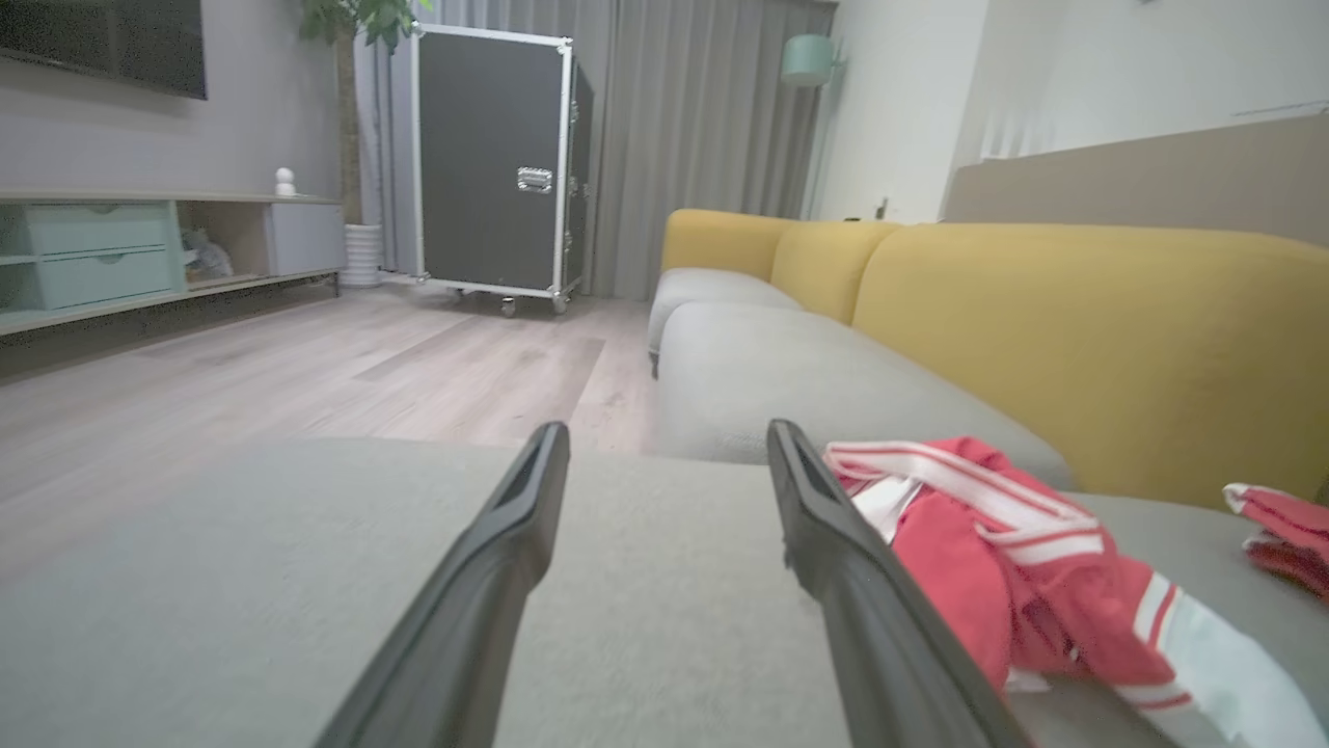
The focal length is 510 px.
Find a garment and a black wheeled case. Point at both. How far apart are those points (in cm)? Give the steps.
Garment: pixel (1019, 582), depth ~ 24.5 cm
Black wheeled case: pixel (498, 165), depth ~ 239.0 cm
Difference in the image plane ~ 152.6 cm
Depth difference = 239.0 - 24.5 = 214.5 cm
Total distance = sqrt(difference in the image plane**2 + depth difference**2) = sqrt(152.6**2 + 214.5**2) = 263.2 cm
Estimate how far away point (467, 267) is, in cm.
254.5
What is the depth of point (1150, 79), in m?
1.24
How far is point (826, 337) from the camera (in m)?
1.21
